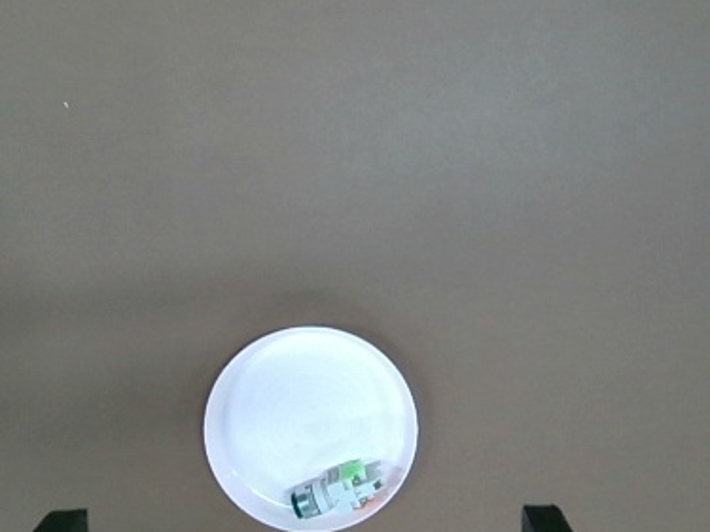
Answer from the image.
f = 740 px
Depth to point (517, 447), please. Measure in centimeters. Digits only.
65.6
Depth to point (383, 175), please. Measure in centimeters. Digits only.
62.7
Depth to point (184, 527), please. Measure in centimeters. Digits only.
65.8
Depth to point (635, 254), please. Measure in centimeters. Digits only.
63.9
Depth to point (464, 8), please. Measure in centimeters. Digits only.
61.3
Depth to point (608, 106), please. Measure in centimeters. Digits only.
62.4
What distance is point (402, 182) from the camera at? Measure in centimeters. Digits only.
62.8
